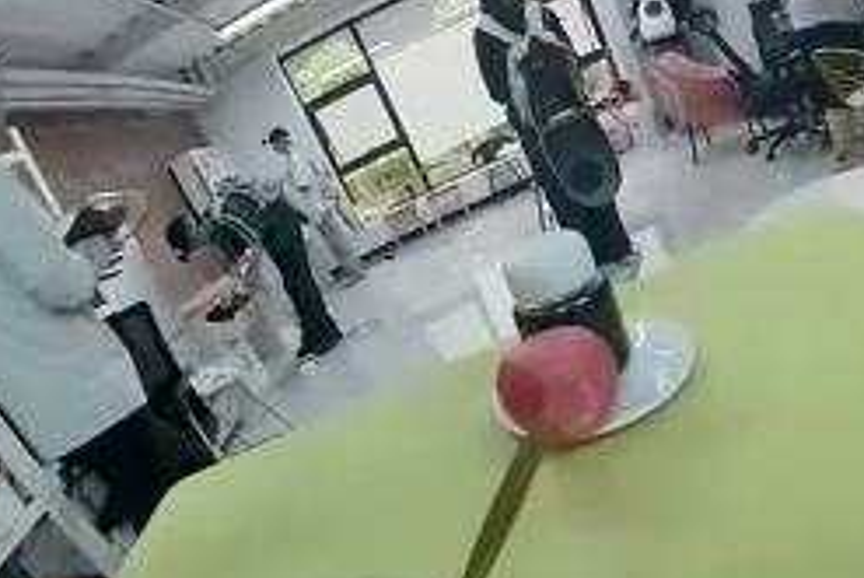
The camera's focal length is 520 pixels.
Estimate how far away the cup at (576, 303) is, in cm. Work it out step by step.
Real span ≈ 7.2 cm
Endpoints: (514, 324), (614, 291)
Span in pixels = √((614 − 514)² + (324 − 291)²) = 105 px
Distance = focal length × real span / span in pixels = 520 × 7.2 / 105 = 35.7 cm
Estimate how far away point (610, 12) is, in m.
3.917
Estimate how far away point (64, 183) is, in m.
2.794
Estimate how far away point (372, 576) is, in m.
0.310
